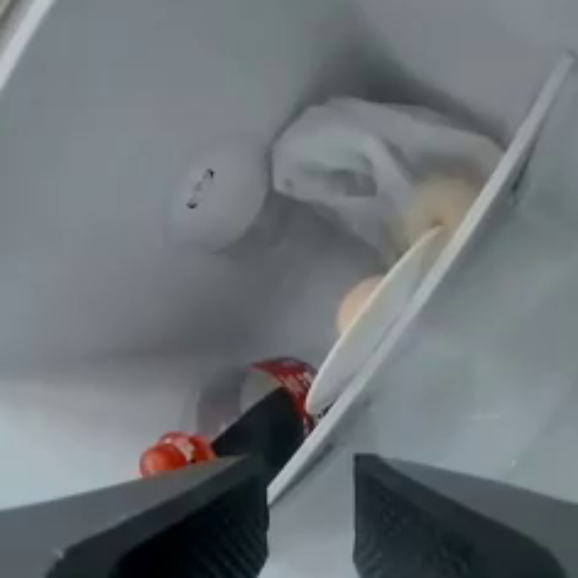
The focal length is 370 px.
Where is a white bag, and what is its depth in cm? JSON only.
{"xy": [393, 175], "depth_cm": 31.3}
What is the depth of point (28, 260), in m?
0.23
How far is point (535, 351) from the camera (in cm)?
41.1
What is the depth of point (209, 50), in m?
0.23
